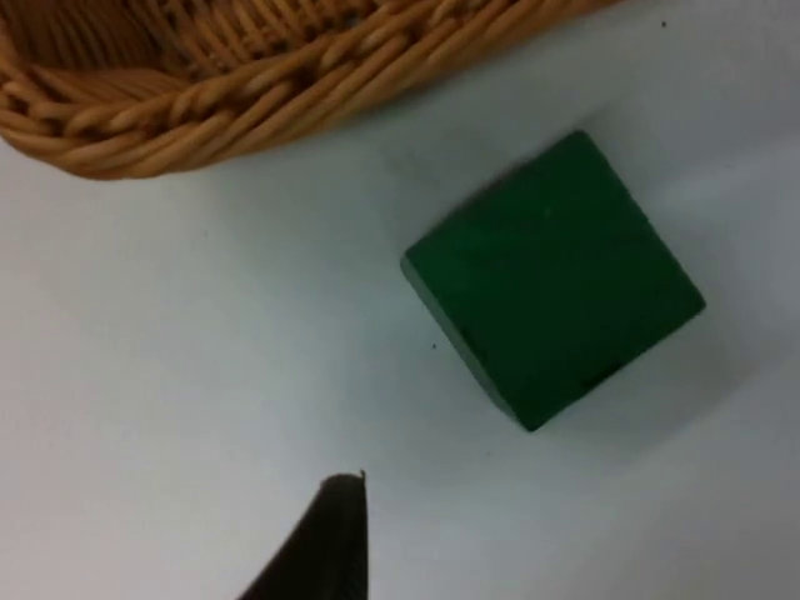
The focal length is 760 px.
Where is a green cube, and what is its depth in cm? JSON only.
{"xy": [551, 281], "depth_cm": 16.7}
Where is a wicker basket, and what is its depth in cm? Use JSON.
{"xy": [120, 88], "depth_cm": 16.6}
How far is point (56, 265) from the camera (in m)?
0.212
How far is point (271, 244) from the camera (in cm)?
21.4
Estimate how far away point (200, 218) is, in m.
0.214
